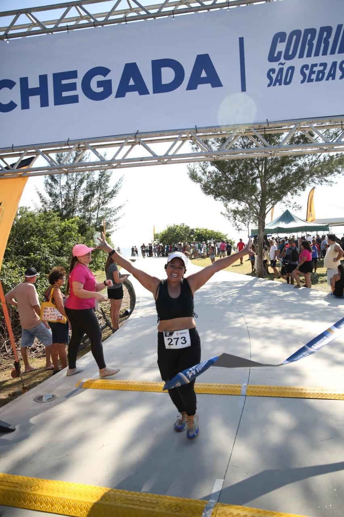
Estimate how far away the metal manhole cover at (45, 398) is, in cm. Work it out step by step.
Opposite edges: (34, 400), (57, 396)
True size ≈ 29.3 cm
Apparent size = √((57 − 34)² + (400 − 396)²) = 23 px
Focal length ≈ 350 px
Distance = focal length × true size / apparent size = 350 × 29.3 / 23 = 445.9 cm
